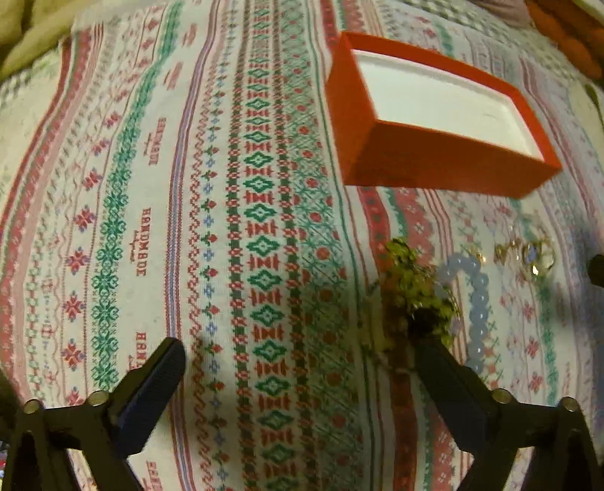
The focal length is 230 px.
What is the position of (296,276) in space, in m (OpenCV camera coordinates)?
(-0.003, 0.014, 0.155)

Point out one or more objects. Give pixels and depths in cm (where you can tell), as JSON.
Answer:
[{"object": "pale blue bead bracelet", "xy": [476, 302]}, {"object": "open red box", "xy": [434, 151], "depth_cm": 14.0}]

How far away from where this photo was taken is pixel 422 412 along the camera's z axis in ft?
0.445

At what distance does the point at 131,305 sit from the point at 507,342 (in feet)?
0.919

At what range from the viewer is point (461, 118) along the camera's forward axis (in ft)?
0.566

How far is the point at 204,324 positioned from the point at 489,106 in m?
0.303

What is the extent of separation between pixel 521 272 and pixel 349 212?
0.579 feet

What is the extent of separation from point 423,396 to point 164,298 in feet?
0.561

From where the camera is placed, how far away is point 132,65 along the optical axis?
0.692 ft

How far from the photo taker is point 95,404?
5.4cm

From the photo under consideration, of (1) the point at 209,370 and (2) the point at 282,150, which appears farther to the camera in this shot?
(2) the point at 282,150

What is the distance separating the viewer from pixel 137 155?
172mm

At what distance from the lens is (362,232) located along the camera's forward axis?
17.1 centimetres

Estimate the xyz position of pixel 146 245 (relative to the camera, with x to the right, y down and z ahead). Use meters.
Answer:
(-0.100, -0.004, 0.151)

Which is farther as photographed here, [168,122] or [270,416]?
[168,122]

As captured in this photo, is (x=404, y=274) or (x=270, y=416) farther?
(x=404, y=274)

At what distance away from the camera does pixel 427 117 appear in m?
0.166

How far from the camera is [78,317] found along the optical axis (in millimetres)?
126
